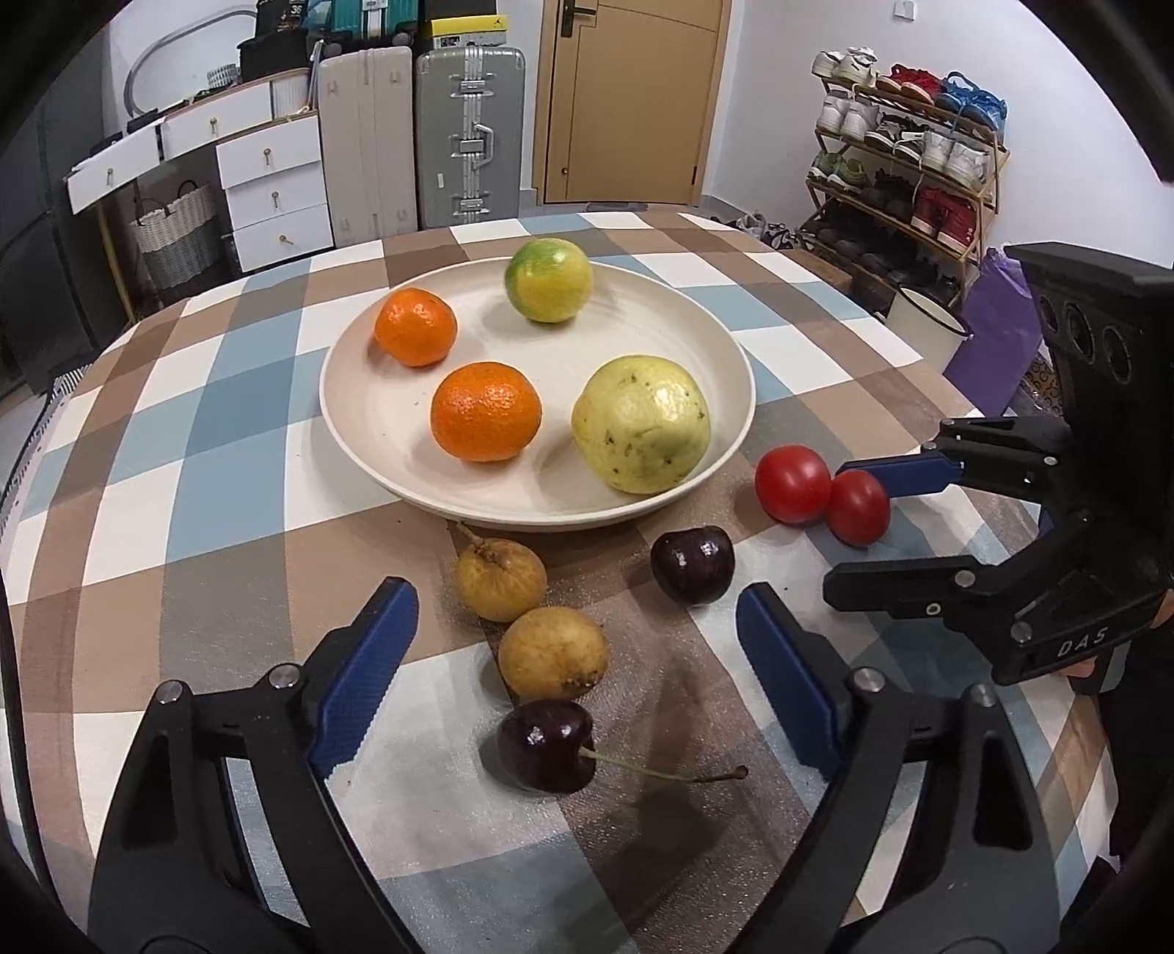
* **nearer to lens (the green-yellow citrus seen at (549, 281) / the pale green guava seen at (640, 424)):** The pale green guava.
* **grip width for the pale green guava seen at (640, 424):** 5.5 cm.
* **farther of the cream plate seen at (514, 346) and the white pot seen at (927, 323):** The white pot.
